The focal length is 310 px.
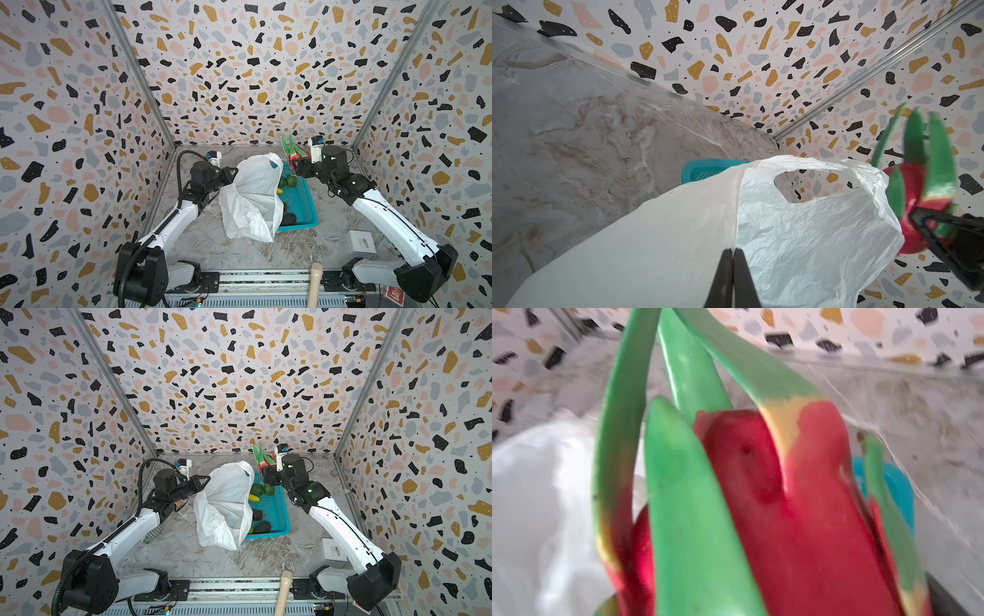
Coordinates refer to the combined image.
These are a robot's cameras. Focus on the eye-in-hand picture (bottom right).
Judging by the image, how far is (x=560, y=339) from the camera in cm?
78.6

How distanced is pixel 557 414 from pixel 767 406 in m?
0.681

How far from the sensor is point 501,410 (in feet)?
2.397

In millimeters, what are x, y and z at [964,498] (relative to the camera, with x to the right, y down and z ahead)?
(288, 44, 364)

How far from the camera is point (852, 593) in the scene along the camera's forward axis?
68mm

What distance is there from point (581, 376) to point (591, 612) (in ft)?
1.619

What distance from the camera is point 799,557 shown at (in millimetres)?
69

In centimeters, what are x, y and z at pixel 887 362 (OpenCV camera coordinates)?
(26.4, -16.4, 49.6)

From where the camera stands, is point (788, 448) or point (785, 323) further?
point (785, 323)

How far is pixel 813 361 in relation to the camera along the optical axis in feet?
1.795

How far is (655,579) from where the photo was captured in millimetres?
72

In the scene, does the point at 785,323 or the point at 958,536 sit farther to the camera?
the point at 785,323

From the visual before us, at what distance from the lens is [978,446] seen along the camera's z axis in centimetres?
38.3

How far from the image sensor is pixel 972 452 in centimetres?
38.3

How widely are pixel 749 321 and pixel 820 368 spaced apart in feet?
0.545

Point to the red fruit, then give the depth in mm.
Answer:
(801,512), 72 mm

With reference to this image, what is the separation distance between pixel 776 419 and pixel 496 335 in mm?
818

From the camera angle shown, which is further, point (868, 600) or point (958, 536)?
point (958, 536)
